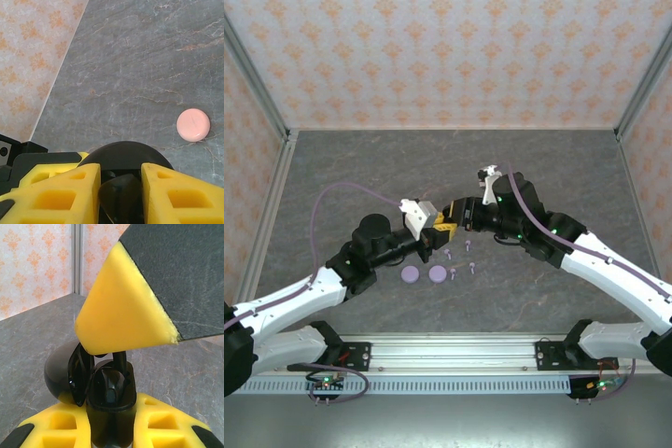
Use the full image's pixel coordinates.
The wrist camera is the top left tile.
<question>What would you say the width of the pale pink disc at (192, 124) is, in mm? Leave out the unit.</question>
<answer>49</answer>
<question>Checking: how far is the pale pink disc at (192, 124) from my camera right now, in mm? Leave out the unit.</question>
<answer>342</answer>
